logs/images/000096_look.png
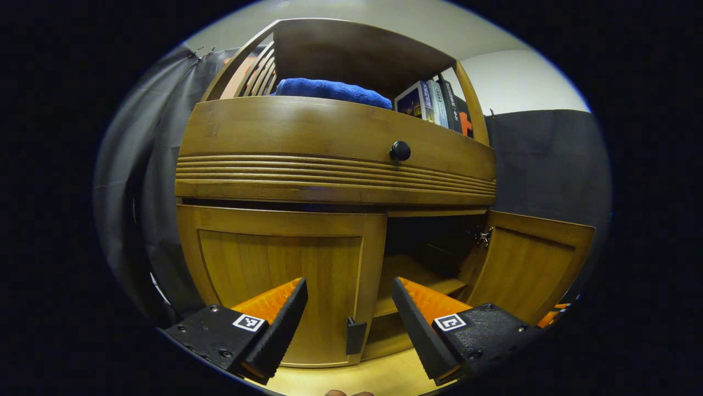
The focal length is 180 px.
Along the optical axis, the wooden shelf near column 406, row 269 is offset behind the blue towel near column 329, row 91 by 9.8 inches.
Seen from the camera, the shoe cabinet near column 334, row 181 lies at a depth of 7.4 inches.
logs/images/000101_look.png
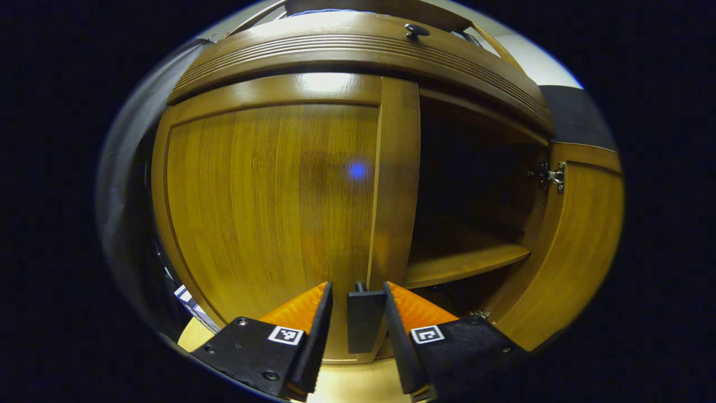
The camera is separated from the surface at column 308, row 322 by 3.1 inches.
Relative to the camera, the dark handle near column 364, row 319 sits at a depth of 5.2 inches.
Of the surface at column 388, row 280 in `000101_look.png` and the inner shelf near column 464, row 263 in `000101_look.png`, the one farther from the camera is the inner shelf near column 464, row 263 in `000101_look.png`.
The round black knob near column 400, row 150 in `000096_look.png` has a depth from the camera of 7.5 inches.
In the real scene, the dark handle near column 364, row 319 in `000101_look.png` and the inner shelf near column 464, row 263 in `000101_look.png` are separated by 6.4 inches, point to point.
